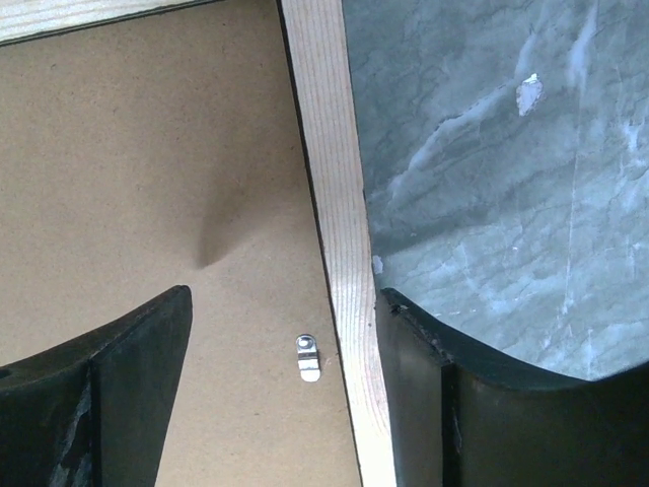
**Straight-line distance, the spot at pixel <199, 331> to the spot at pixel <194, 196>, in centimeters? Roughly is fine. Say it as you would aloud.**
six centimetres

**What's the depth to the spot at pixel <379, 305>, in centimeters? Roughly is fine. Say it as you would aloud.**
fourteen centimetres

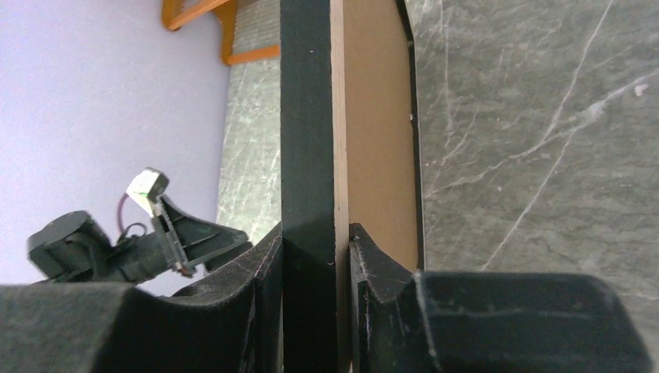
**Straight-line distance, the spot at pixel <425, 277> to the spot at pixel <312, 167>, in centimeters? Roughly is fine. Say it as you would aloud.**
eight centimetres

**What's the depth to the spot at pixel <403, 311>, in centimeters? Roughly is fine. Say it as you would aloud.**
four centimetres

